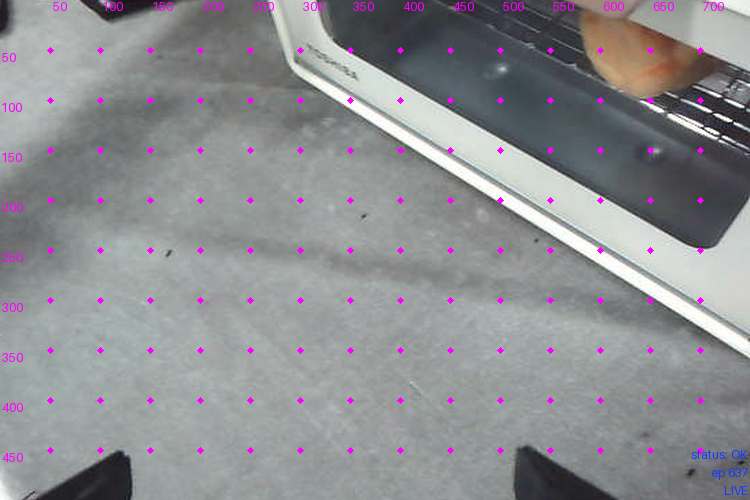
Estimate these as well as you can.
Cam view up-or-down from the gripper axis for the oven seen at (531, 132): up
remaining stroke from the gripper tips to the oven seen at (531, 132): 0.264 meters
